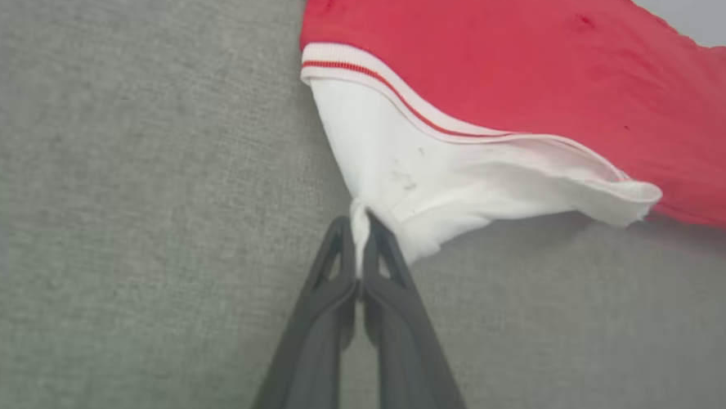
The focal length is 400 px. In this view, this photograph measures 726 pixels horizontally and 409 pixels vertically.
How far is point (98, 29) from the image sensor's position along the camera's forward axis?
0.497 feet

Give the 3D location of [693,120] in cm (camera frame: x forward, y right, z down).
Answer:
(29.4, 25.8, -6.5)

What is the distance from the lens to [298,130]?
0.166 m

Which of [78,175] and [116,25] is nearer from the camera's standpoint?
[78,175]

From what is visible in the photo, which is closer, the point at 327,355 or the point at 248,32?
the point at 327,355

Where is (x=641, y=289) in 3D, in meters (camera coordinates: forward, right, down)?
(0.204, 0.148, 0.046)

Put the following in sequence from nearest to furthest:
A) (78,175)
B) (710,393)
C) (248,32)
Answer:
(78,175)
(248,32)
(710,393)

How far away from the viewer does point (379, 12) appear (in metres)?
0.208

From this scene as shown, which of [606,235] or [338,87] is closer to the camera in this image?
[338,87]

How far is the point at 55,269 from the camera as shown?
0.121m

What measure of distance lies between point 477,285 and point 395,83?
0.097 metres

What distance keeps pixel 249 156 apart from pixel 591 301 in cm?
17.2

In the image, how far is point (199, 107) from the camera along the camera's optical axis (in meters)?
0.154

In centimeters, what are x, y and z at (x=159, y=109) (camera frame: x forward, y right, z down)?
(14.8, -7.5, -3.5)

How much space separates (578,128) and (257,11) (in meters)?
0.184

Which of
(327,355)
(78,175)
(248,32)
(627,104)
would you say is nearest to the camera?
(327,355)

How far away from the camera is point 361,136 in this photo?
153mm

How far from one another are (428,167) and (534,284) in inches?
2.98

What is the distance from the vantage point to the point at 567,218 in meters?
0.202

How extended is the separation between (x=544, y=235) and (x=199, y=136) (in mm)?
161

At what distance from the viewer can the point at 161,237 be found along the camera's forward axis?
13.5 cm

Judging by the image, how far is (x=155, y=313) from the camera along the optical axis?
0.127 metres

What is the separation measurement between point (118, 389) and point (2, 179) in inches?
2.94
